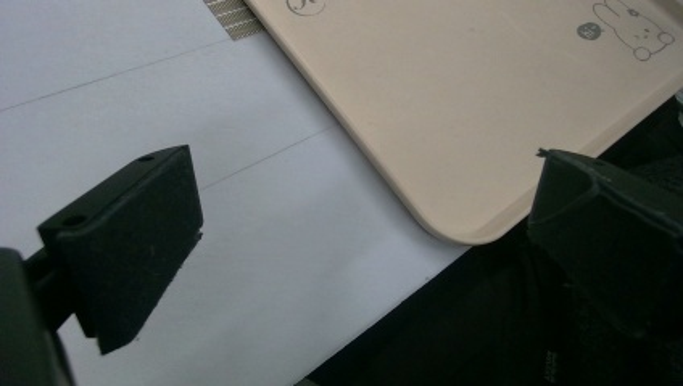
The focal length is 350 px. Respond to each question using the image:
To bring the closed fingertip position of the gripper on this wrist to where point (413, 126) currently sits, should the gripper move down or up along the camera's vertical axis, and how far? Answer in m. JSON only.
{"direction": "up", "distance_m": 0.039}

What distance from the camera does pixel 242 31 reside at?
0.238 metres

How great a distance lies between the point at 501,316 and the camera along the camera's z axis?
0.221 metres

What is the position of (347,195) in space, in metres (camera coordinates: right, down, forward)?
(0.003, 0.001, 0.199)

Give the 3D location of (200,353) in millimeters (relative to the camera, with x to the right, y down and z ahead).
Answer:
(-62, 70, 152)

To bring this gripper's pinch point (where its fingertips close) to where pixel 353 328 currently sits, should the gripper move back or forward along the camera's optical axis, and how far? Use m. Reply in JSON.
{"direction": "forward", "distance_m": 0.060}

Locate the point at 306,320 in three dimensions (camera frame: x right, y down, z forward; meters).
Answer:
(-0.017, 0.061, 0.166)

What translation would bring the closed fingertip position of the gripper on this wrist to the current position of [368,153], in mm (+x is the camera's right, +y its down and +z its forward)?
(11, -19, 99)

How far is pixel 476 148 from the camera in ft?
0.747

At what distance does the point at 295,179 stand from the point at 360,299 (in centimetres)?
7.4

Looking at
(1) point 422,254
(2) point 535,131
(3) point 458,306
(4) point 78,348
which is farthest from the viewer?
(2) point 535,131

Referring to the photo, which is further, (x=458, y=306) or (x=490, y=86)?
(x=490, y=86)

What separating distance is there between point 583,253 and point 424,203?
0.428 feet

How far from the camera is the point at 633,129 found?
27.5cm

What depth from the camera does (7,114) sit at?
7.10 inches

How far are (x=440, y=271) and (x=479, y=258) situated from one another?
51 mm

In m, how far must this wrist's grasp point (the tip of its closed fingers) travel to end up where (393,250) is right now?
0.093

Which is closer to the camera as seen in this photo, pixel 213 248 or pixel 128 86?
pixel 213 248

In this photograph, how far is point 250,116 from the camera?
0.688ft

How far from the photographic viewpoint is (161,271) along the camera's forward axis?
3.00 inches

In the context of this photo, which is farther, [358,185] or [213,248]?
[358,185]

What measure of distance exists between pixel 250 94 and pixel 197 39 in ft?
0.182

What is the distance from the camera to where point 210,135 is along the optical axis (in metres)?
0.199

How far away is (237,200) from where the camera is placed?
0.185 metres

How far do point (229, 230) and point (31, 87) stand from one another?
137 millimetres

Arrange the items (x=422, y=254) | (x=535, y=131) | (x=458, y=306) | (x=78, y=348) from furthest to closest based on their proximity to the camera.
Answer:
1. (x=535, y=131)
2. (x=458, y=306)
3. (x=422, y=254)
4. (x=78, y=348)

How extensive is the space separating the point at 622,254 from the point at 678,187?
279mm
